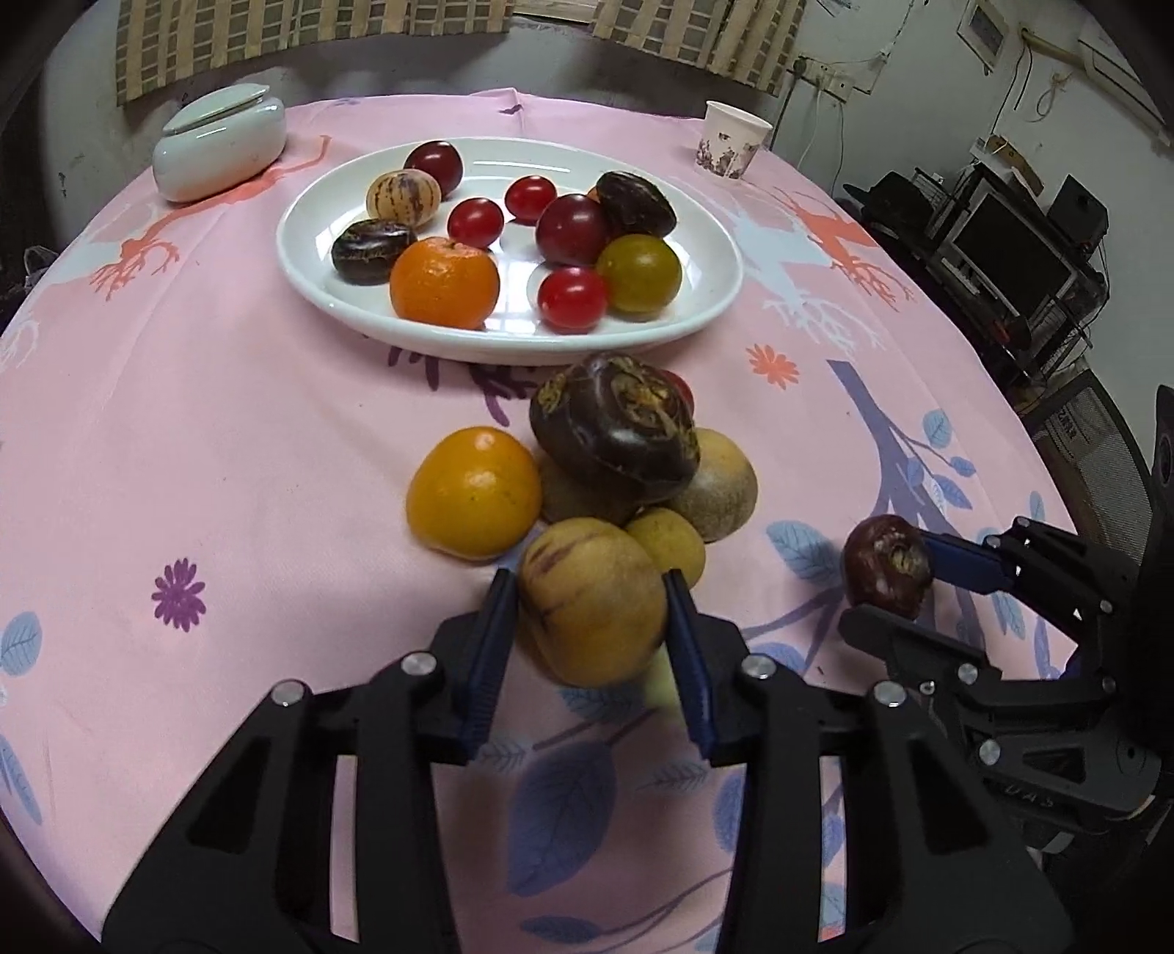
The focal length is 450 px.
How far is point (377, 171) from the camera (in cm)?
22.8
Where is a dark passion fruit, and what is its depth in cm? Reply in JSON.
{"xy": [609, 419], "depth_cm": 11.2}
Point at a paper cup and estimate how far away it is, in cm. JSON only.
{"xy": [731, 137], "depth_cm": 34.5}
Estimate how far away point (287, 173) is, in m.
0.250
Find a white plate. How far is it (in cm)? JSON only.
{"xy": [328, 207], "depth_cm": 20.0}
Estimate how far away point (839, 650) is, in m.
0.146
